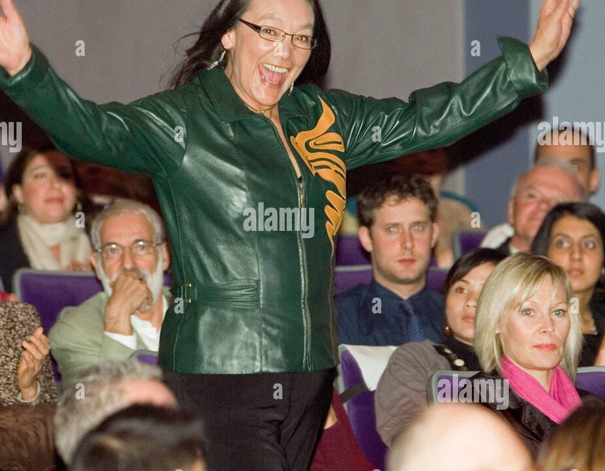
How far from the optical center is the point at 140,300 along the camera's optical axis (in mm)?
3330

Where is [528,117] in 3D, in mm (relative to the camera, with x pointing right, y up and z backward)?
(952, 495, -4728)

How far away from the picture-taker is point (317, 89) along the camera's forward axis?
2381 mm

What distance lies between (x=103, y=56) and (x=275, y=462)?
165 inches

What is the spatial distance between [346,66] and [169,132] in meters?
3.78

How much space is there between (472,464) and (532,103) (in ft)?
10.8

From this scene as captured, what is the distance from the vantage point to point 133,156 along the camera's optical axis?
211 centimetres

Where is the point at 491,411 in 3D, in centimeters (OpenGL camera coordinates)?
(41, -38, -243)

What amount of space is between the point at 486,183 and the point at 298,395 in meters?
3.27

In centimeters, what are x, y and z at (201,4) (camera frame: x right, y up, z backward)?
(-52, 117, -569)

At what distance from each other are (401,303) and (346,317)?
7.7 inches

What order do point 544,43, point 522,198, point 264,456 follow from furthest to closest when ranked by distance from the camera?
1. point 522,198
2. point 544,43
3. point 264,456

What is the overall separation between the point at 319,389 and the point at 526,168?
282 cm

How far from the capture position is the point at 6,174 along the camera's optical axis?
4.29 meters

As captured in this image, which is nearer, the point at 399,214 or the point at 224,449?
the point at 224,449

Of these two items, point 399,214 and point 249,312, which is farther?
point 399,214

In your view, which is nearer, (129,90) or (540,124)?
(540,124)

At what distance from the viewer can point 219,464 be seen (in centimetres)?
205

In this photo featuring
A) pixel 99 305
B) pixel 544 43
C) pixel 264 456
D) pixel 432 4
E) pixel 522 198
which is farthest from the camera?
pixel 432 4

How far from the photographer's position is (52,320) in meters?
3.65

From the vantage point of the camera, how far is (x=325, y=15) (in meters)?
5.84

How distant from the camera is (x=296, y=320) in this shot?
2.13 meters

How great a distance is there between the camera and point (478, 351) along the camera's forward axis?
8.82 feet
